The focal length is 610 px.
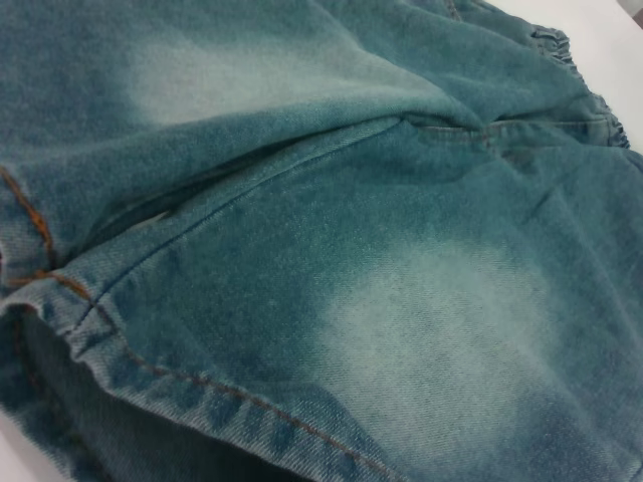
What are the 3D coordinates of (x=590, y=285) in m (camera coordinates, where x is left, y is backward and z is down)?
(-0.159, -0.358, 0.024)

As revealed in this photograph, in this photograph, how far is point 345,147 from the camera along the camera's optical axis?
0.972ft

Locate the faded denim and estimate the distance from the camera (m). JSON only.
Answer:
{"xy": [442, 311], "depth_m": 0.291}

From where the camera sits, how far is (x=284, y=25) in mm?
363

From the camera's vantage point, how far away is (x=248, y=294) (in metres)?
0.241

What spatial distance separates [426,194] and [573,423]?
132mm

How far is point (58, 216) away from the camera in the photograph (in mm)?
195

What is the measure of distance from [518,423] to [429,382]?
48 millimetres

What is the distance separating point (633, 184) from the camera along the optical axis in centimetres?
42.8

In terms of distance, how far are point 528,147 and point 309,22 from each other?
0.165 m

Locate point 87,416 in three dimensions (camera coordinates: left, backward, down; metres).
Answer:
(0.069, -0.187, 0.052)

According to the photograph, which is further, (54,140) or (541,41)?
(541,41)

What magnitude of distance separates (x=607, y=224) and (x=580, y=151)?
5.3 cm

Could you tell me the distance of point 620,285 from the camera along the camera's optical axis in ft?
1.241

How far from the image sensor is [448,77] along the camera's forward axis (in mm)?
408

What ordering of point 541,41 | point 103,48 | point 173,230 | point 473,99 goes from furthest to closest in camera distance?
point 541,41, point 473,99, point 103,48, point 173,230

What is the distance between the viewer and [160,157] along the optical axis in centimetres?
22.2

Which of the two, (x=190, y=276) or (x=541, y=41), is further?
(x=541, y=41)
